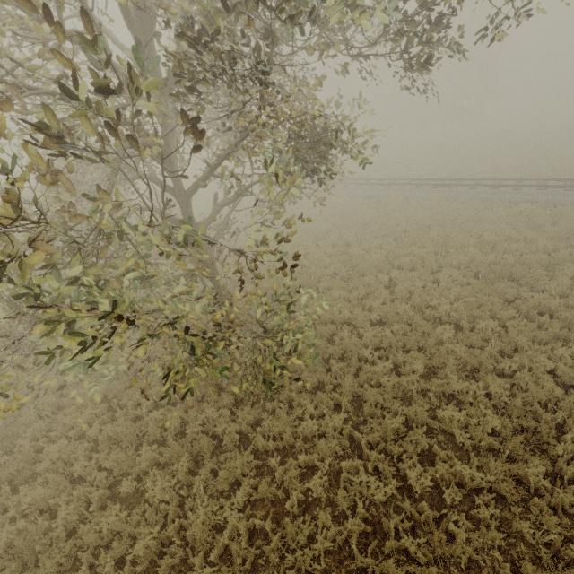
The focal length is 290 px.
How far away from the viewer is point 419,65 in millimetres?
5480

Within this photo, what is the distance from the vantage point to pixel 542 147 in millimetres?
27672

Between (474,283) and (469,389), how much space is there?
4.95 m

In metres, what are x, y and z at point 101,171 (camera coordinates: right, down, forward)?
(-6.96, -4.33, 10.78)

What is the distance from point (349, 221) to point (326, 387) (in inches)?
514

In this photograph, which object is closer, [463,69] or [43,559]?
[43,559]

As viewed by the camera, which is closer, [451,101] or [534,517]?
[534,517]

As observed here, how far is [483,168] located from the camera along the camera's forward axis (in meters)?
24.6

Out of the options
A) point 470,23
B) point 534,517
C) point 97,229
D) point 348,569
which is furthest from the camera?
point 470,23

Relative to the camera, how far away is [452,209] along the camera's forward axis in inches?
718

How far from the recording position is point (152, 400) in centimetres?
870

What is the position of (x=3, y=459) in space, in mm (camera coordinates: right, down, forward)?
(-7480, 4549, 7562)

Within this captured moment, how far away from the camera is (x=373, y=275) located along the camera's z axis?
12.8 metres

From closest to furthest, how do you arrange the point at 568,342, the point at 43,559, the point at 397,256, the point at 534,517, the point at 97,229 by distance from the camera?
the point at 97,229 < the point at 534,517 < the point at 43,559 < the point at 568,342 < the point at 397,256

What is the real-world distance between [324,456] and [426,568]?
2.46 m

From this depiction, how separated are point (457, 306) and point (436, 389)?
159 inches

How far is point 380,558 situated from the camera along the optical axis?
16.0 feet

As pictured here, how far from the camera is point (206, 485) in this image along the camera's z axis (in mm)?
6645

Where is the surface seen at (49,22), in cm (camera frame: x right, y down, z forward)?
(-228, -254, 276)

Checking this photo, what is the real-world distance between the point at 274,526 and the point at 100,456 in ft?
15.7

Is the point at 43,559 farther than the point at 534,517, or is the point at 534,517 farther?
the point at 43,559

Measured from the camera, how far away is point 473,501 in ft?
18.6
